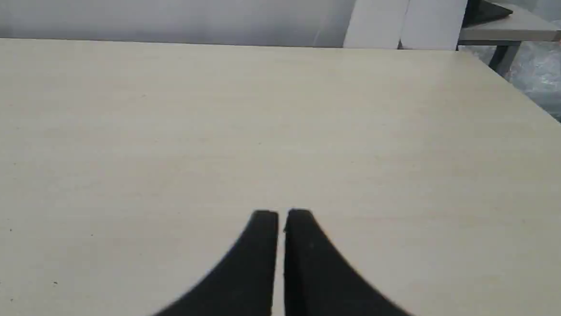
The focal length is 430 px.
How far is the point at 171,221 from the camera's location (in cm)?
36.0

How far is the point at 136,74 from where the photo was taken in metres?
0.574

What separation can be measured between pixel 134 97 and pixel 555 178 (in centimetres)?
49.3

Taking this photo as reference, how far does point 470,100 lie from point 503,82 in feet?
0.381

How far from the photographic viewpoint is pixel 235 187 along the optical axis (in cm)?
40.6

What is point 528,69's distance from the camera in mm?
1218

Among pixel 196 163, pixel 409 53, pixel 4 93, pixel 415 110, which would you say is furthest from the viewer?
pixel 409 53

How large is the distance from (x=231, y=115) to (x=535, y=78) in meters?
1.045

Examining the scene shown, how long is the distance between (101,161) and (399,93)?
1.355 ft

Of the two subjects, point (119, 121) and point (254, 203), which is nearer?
point (254, 203)

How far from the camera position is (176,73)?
59.0cm

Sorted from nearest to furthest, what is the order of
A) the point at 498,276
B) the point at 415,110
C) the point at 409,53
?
the point at 498,276
the point at 415,110
the point at 409,53

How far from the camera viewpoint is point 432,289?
13.18 inches

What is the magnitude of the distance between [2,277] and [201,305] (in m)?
0.297

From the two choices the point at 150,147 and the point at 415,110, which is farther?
the point at 415,110

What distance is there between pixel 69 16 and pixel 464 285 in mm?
642

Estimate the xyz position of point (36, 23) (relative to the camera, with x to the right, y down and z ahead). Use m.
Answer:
(-0.372, -0.205, 0.649)

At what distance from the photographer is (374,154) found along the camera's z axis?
48.0cm

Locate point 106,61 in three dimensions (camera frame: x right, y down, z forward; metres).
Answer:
(-0.243, -0.134, 0.596)

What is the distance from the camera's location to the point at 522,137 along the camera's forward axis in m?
0.553

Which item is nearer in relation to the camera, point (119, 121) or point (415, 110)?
point (119, 121)

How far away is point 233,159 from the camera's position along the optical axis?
1.452 ft

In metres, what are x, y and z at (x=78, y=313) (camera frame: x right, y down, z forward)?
(-0.132, 0.101, 0.284)
